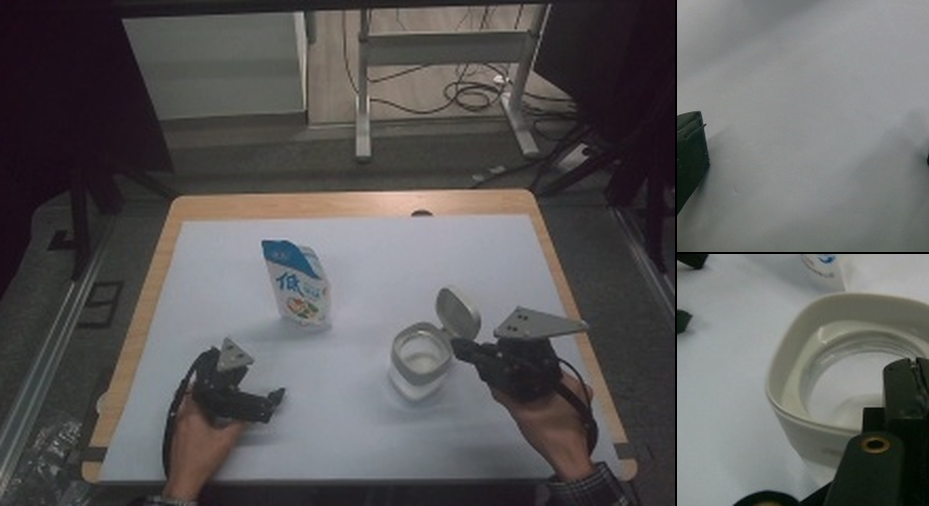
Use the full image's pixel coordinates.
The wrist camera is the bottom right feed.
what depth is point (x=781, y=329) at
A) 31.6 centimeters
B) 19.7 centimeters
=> A) 31.6 centimeters
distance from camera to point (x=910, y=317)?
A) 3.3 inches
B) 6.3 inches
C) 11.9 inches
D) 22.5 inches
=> B) 6.3 inches
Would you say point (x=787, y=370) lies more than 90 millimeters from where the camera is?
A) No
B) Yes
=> B) Yes
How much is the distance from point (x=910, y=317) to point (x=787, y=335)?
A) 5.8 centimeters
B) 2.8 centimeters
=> A) 5.8 centimeters
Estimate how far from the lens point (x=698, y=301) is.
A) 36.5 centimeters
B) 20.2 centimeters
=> A) 36.5 centimeters
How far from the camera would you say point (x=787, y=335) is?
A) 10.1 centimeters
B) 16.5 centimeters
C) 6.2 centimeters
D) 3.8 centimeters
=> B) 16.5 centimeters
